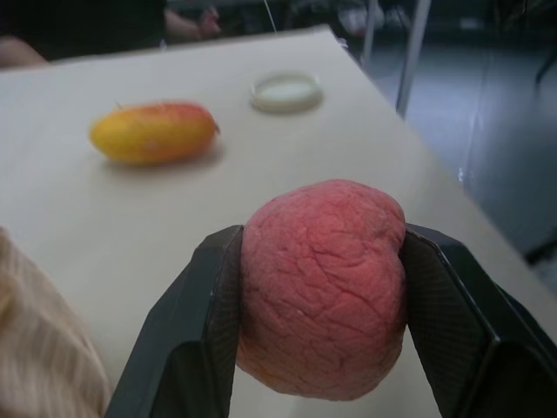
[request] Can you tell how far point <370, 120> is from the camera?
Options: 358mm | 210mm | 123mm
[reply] 358mm
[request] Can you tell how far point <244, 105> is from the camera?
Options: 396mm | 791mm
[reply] 396mm
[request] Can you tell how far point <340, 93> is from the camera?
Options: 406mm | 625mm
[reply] 406mm
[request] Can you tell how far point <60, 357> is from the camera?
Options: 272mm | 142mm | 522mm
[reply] 142mm
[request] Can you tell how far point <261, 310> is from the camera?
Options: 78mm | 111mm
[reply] 78mm
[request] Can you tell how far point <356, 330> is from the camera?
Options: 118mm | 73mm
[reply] 73mm
